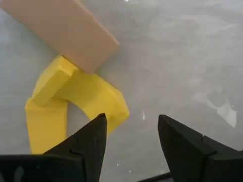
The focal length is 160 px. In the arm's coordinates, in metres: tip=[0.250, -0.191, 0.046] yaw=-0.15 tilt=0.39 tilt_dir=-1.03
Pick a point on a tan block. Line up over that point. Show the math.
Tan block: at (58, 30)
Spot straight below the gripper: (123, 99)
Error right in the picture ≈ -0.037 m
Error up in the picture ≈ 0.054 m
Picture right, in the arm's axes = (cos(yaw), sin(yaw)) = (cos(-0.15), sin(-0.15)) = (0.989, -0.149)
Picture up, in the arm's axes = (-sin(yaw), cos(yaw)) = (0.149, 0.989)
Move = error right * picture right + error up * picture up = -0.037 * (0.989, -0.149) + 0.054 * (0.149, 0.989) = (-0.029, 0.059) m
Target = tip + move = (0.250, -0.191) + (-0.029, 0.059) = (0.221, -0.132) m
Length of the move = sqrt((-0.029)^2 + 0.059^2) = 0.066 m
Lined up already (within 0.02 m)? 0.066 >= 0.02, so no
